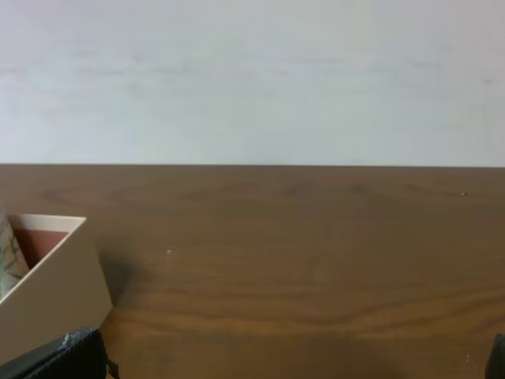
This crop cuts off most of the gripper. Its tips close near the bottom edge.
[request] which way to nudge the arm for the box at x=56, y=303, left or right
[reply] Left.
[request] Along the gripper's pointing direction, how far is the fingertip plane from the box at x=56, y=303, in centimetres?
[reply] 15 cm.
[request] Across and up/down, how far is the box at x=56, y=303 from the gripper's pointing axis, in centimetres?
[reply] Left by 16 cm and down by 9 cm.
